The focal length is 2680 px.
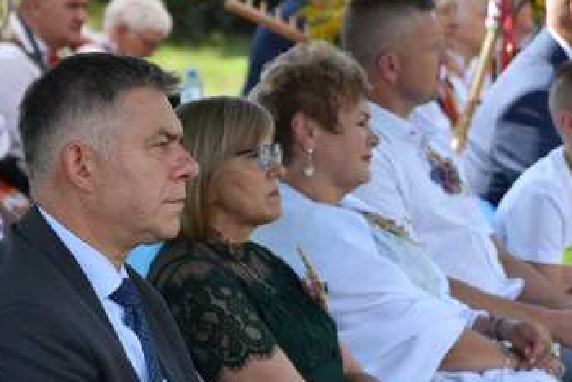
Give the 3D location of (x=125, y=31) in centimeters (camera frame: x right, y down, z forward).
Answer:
(-79, -78, 1321)

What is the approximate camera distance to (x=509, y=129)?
822 centimetres

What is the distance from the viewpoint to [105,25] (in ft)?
44.9

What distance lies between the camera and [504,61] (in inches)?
447

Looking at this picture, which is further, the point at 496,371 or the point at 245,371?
the point at 496,371

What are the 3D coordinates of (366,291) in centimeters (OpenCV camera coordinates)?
(19, 24, 634)

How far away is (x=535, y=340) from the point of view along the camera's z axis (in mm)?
6711

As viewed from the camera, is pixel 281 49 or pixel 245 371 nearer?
pixel 245 371

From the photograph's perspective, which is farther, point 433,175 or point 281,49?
point 281,49

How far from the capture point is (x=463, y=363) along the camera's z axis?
6539 millimetres

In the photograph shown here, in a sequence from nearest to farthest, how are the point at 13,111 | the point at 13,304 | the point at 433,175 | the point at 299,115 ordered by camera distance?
the point at 13,304
the point at 299,115
the point at 433,175
the point at 13,111

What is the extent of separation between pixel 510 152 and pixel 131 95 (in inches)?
154

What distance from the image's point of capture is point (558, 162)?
7.82m

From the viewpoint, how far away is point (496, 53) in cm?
1128

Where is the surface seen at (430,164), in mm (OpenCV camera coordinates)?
(396, -74, 7325)

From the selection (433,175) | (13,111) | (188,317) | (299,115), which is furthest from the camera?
(13,111)

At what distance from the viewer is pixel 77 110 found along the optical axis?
4305mm

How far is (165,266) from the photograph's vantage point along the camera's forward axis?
5.35 m

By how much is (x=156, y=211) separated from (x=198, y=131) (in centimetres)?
112

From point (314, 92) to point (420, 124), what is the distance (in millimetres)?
1654

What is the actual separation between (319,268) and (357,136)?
321 mm

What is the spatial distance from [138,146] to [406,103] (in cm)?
297

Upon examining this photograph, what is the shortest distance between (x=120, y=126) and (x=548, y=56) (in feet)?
14.5
